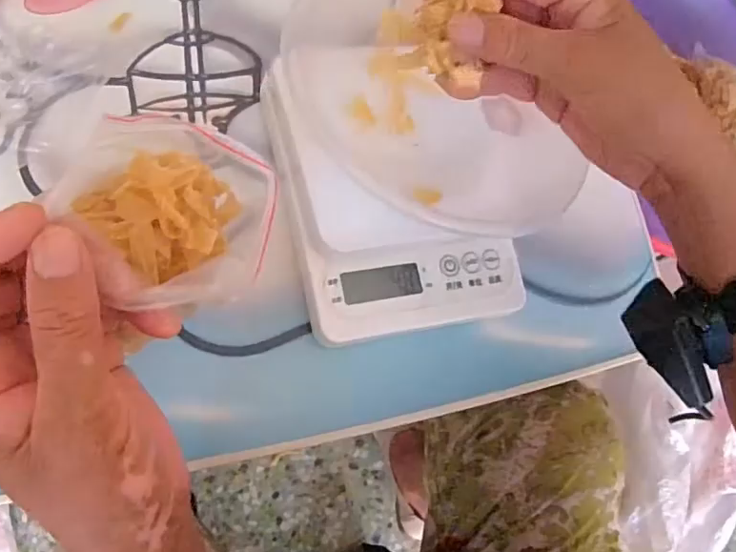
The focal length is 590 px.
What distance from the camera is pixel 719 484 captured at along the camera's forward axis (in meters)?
0.551

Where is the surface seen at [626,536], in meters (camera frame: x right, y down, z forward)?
(0.219, 0.199, 0.410)

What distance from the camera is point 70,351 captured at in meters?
0.153

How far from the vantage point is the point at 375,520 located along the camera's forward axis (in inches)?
32.79

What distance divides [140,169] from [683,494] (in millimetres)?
446

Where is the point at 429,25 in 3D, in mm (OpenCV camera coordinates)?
(32, -116, 256)

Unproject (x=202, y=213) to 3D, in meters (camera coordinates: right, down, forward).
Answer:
(-0.063, -0.025, 0.220)

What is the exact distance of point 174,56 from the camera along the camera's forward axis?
346mm

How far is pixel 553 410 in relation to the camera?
0.408m

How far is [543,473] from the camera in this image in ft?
1.298

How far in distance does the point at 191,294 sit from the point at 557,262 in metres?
0.297

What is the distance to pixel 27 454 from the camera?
5.98 inches

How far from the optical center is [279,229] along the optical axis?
33.2 cm

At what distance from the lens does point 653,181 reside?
253mm

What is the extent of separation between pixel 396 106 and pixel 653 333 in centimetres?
18.8
